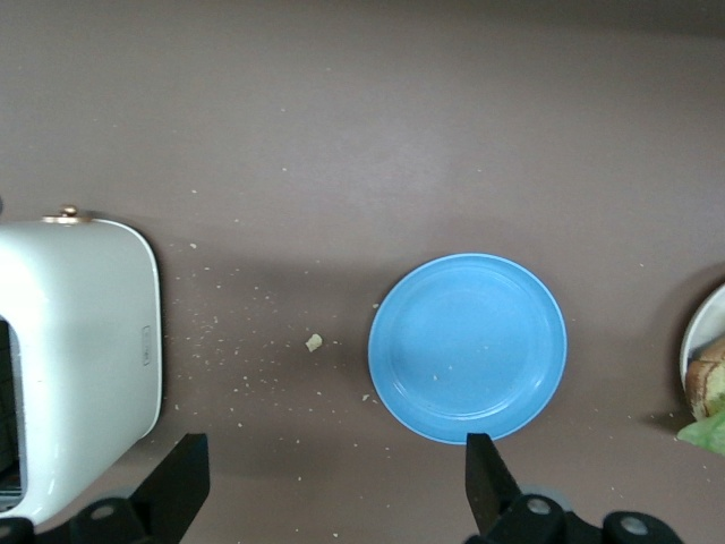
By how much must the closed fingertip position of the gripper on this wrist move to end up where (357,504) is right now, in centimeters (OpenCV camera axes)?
(0.0, 19.2, 32.3)

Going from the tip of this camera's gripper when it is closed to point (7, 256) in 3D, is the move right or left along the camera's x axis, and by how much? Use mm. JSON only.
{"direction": "left", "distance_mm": 226}

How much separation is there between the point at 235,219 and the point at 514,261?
28.7cm

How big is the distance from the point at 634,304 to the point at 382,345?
0.268 metres

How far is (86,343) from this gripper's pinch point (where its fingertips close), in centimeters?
25.6

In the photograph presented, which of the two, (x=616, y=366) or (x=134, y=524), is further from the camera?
(x=616, y=366)

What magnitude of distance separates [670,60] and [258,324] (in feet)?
1.583

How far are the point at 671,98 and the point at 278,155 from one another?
390 millimetres

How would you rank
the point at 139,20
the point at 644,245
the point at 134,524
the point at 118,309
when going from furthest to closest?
the point at 644,245, the point at 139,20, the point at 118,309, the point at 134,524

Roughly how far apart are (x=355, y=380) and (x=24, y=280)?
0.299m

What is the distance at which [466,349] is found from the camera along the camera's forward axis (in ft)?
1.491

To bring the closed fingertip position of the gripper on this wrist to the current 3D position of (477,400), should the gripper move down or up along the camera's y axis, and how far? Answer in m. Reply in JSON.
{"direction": "down", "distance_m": 0.068}

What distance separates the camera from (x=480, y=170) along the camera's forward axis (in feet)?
1.429

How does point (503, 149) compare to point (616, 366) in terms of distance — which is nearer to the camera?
point (503, 149)

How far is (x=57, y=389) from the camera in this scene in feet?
0.995

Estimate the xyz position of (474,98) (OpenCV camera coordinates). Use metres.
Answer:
(0.105, -0.174, 0.425)

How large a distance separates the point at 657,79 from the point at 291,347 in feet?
1.478

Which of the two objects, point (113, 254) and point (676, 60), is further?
point (676, 60)

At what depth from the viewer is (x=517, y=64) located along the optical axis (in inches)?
16.57

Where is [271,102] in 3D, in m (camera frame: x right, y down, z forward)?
(-0.092, -0.169, 0.425)

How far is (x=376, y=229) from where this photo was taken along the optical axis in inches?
17.46

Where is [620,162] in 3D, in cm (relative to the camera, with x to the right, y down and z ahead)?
(25.4, -11.4, 43.5)

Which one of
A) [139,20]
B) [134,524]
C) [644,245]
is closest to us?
[134,524]

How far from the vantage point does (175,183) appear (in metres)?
0.435

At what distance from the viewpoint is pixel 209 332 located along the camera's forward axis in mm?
458

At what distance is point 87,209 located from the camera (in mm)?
438

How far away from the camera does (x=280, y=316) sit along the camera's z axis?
1.495 ft
